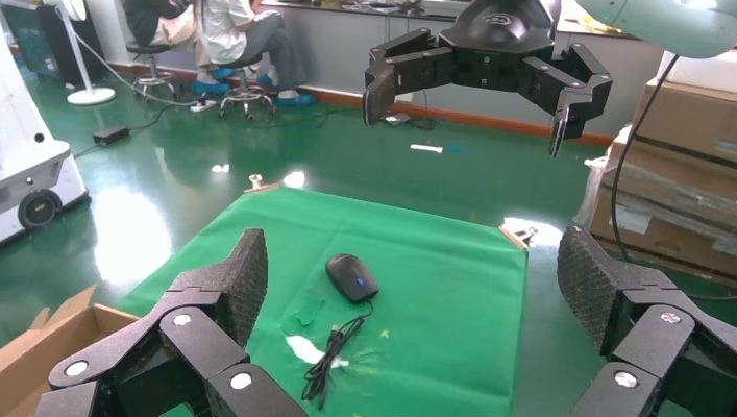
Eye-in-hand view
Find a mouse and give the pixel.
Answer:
[352, 277]
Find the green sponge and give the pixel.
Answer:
No green sponge visible.
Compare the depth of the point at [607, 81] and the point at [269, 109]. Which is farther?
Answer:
The point at [269, 109].
